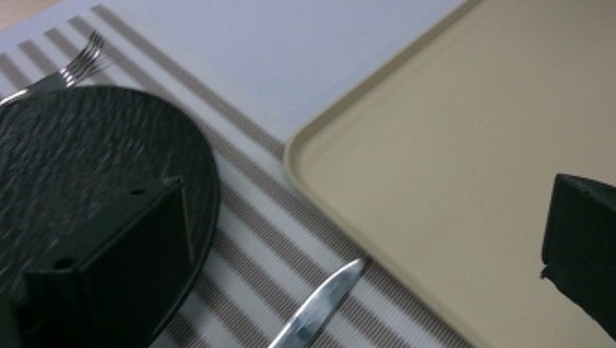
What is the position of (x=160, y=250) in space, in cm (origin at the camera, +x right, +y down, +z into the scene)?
(-2.9, 1.5, 8.1)

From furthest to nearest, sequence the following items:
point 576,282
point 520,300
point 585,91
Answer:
point 585,91 > point 520,300 > point 576,282

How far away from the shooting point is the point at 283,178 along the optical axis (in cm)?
25.7

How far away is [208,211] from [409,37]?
213mm

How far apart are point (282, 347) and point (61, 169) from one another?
0.181 metres

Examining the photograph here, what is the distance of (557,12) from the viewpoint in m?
0.319

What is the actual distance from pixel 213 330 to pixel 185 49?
0.228 metres

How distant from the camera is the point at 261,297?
0.218 metres

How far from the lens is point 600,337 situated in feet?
0.617

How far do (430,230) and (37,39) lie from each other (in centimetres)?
36.2

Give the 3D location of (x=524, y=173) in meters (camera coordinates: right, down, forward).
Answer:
(0.135, 0.000, 0.241)

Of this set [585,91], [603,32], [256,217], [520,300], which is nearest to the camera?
[520,300]

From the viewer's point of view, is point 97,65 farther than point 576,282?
Yes

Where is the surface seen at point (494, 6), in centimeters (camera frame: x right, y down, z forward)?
(16.0, -14.4, 32.9)

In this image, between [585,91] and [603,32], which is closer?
[585,91]

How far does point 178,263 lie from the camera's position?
87 millimetres

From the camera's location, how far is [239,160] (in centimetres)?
26.8

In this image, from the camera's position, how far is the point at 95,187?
0.845 feet

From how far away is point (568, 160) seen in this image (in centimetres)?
24.3

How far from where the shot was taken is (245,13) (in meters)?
0.356

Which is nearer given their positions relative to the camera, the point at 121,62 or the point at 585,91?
the point at 585,91

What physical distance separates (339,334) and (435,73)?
0.197 metres

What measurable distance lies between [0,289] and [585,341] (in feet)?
0.991
